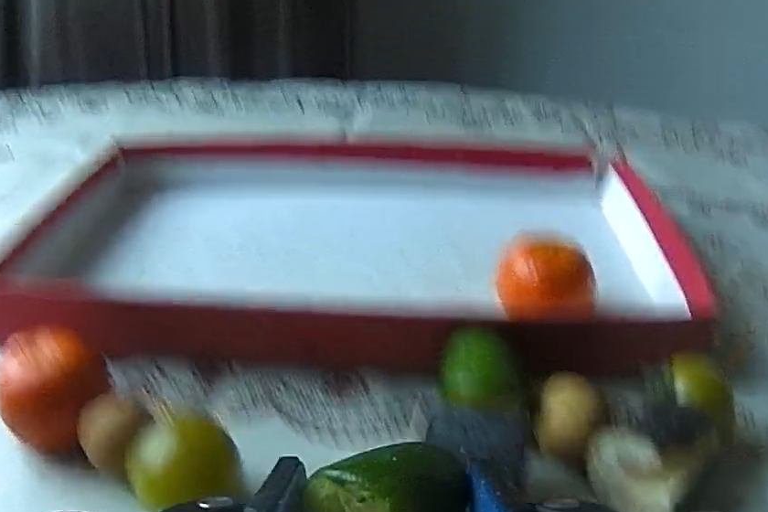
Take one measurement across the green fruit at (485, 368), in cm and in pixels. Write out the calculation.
Actual size ≈ 2.7 cm
Endpoints: (440, 368), (518, 368)
Size in the image = 518 − 440 = 78 px
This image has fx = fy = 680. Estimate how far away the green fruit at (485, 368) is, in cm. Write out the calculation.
Distance from the camera = focal length × actual size ÷ size in the image = 680 × 2.7 ÷ 78 = 23.5 cm
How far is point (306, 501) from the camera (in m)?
0.122
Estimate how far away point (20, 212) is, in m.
0.391
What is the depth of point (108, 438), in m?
0.204
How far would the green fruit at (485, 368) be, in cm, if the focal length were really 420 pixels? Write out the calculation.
Distance from the camera = focal length × actual size ÷ size in the image = 420 × 2.7 ÷ 78 = 14.5 cm
